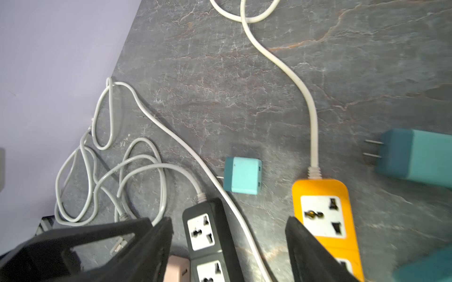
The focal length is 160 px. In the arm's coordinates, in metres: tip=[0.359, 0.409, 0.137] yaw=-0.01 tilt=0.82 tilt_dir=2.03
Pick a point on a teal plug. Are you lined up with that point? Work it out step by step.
Teal plug: pixel (415, 157)
Spot straight below the gripper: (268, 200)
Gap right in the image ≈ 0.133 m
Gap up in the image ≈ 0.042 m
Image right, in the arm's axes = (cos(yaw), sin(yaw)) = (cos(-0.01), sin(-0.01)) = (1.000, -0.010)
Image up, in the arm's axes = (-sin(yaw), cos(yaw)) = (0.010, 1.000)
Move = gap right · image right + gap up · image up = 0.133 · (1.000, -0.010) + 0.042 · (0.010, 1.000) = (0.133, 0.041) m
Goal = tip + move = (0.359, 0.409) + (0.133, 0.041) = (0.492, 0.450) m
Length of the move = √(0.133² + 0.041²) = 0.139 m
Lined up (within 0.02 m)? 0.139 ≥ 0.02, so no
